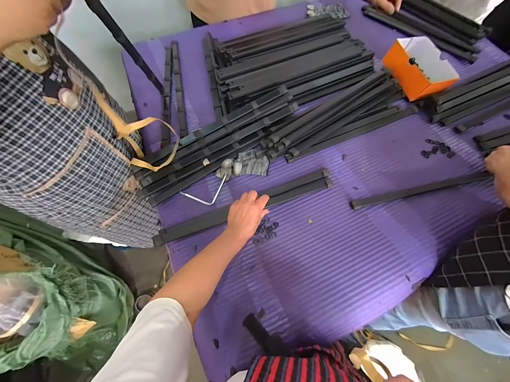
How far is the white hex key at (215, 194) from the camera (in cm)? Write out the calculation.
Edges: (179, 193), (227, 175)
Real size ≈ 12.8 cm
Size in pixels = √((227 - 179)² + (193 - 175)²) = 51 px
Focal length ≈ 210 px
Distance = focal length · real size / size in pixels = 210 · 12.8 / 51 = 52.7 cm
